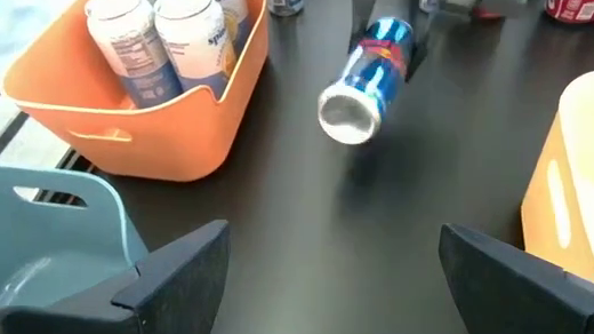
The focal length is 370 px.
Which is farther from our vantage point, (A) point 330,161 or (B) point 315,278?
(A) point 330,161

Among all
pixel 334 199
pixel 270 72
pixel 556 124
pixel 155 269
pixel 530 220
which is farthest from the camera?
pixel 270 72

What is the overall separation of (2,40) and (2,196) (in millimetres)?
2607

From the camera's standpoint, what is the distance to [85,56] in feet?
1.314

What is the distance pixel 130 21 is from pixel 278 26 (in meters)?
0.227

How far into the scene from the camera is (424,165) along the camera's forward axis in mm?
363

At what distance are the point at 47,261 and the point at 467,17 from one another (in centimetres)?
43.3

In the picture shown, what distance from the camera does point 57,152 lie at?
1.625 meters

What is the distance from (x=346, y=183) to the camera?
36.0 cm

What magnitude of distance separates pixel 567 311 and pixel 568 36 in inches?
20.74

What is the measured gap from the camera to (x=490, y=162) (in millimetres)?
357

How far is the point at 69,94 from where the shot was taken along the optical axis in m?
0.380

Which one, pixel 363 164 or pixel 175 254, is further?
pixel 363 164

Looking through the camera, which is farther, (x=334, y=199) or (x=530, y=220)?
(x=334, y=199)

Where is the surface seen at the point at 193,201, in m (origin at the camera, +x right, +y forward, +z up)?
(-0.102, 0.366, -0.035)

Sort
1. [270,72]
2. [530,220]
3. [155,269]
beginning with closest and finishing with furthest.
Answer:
[155,269] < [530,220] < [270,72]

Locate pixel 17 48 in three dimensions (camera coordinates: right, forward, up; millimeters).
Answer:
(-1619, 2168, 685)

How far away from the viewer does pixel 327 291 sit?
0.299m

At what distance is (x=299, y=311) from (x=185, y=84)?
0.258 m

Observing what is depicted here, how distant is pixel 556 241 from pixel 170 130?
286mm

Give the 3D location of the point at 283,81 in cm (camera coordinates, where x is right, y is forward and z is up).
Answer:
(-1.6, 46.2, 10.5)

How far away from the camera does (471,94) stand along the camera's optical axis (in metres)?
0.415

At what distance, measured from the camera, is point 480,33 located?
1.565ft
